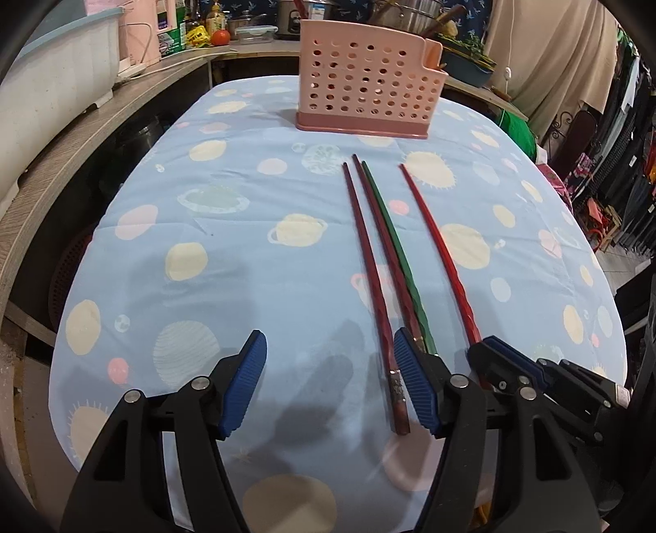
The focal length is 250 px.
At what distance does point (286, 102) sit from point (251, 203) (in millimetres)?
245

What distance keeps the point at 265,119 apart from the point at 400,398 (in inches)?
13.60

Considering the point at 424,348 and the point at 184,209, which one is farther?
the point at 184,209

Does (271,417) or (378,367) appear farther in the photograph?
(378,367)

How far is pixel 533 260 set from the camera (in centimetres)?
20.3

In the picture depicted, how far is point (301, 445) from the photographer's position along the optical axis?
111 mm

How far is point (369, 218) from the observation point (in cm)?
20.5

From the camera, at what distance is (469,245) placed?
20.2 cm

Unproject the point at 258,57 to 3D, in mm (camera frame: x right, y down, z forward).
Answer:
(-205, -610, 528)

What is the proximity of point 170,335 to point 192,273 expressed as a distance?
0.156 ft

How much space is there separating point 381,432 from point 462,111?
621 millimetres

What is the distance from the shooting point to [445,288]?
0.571 feet

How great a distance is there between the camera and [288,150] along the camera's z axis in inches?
9.84

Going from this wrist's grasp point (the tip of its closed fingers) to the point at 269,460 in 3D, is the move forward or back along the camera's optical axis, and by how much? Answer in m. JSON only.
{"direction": "back", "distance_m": 0.027}

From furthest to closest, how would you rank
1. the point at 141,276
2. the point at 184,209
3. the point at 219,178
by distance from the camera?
the point at 219,178, the point at 184,209, the point at 141,276

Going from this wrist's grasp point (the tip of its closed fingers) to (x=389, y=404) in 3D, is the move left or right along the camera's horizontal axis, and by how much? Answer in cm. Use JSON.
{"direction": "right", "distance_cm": 3.6}

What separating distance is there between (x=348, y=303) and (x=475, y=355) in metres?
0.095

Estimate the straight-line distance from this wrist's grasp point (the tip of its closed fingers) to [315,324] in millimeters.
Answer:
22

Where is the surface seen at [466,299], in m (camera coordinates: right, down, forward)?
(0.103, 0.025, 0.168)

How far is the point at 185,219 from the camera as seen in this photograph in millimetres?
185

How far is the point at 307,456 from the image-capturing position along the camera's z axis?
4.24 inches

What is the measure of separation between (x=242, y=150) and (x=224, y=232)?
0.391 ft

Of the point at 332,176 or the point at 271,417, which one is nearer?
the point at 271,417

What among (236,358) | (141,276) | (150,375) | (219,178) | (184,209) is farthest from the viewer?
(219,178)

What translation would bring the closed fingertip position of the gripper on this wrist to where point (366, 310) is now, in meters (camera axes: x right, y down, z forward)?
(0.025, -0.006, 0.030)

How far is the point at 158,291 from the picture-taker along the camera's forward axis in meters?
0.149

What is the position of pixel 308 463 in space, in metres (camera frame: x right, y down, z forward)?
(-0.011, 0.106, 0.105)
